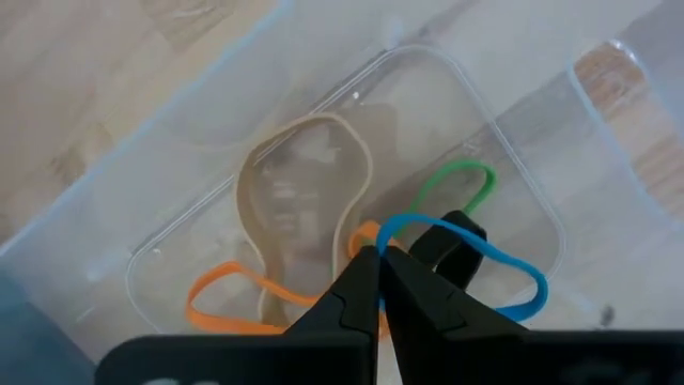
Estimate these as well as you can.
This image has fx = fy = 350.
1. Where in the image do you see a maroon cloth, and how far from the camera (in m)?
no maroon cloth in this image
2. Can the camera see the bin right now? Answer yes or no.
yes
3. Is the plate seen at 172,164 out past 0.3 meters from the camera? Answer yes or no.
not in the image
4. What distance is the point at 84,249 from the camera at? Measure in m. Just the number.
0.156
